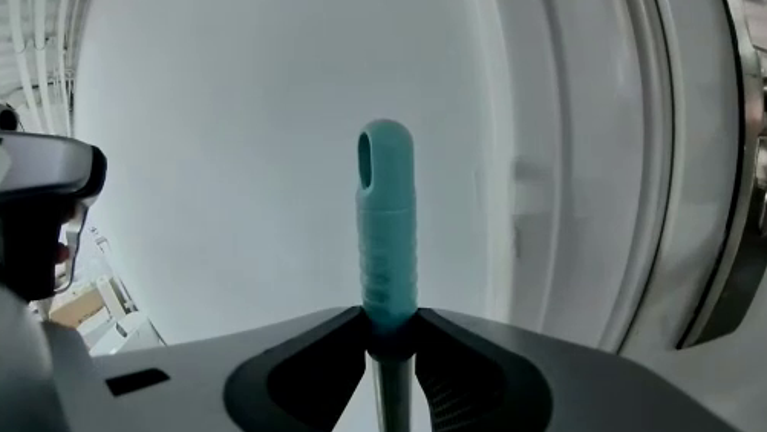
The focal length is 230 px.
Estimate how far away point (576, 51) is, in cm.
7.9
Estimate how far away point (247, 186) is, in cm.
19.3
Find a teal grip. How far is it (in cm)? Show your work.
Position in the image: (385, 196)
Edge pixels: (357, 226), (415, 226)
Span in pixels = 415 - 357 = 58 px
Physical span ≈ 2.2 cm
Depth = focal length * physical span / span in pixels = 230 * 2.2 / 58 = 8.7 cm
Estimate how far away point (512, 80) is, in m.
0.092
